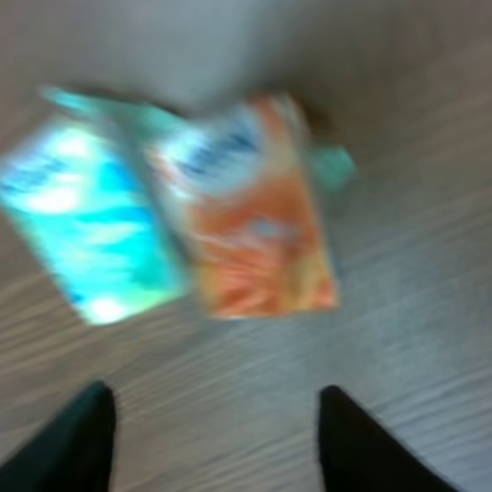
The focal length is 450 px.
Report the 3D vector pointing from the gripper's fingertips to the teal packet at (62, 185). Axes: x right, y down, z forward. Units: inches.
(-2.3, -2.2, 2.5)
